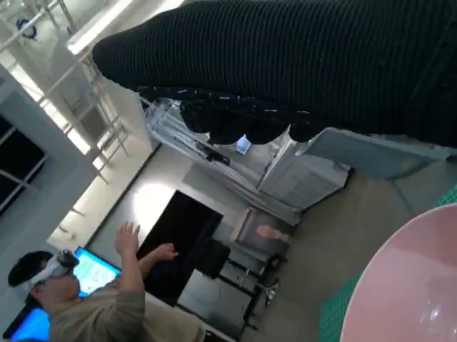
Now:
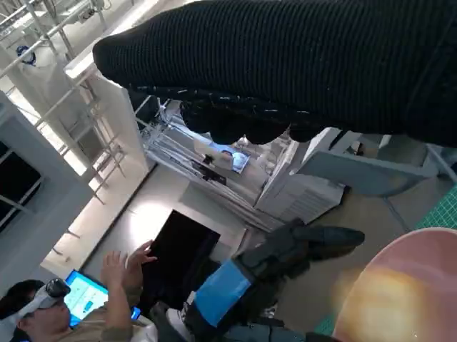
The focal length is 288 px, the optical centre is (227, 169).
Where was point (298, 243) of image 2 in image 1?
moved
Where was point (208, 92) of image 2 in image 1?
on the gripper
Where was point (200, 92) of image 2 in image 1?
on the gripper
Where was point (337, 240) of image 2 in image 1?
moved
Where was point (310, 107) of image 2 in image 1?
on the gripper
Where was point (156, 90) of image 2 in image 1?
on the gripper
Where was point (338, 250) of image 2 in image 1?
moved
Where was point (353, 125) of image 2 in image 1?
on the gripper
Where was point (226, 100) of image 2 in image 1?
on the gripper
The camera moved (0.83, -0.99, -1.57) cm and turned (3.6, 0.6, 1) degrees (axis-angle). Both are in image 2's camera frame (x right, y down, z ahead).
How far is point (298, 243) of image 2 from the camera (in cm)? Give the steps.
Match in image 1: it moved, so can't triangulate
Depth by eye ≈ 21.4 cm
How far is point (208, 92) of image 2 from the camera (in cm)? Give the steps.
Match in image 1: it moves with the camera, so can't triangulate
Depth by eye ≈ 8.4 cm
